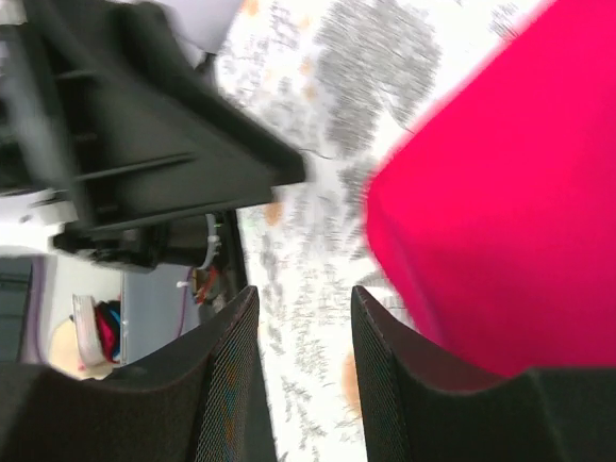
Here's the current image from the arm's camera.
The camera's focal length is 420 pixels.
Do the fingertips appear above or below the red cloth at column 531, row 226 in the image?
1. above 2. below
2.

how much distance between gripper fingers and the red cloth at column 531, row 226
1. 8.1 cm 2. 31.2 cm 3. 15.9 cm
1.

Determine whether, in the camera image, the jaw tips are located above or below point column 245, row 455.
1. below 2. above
2.

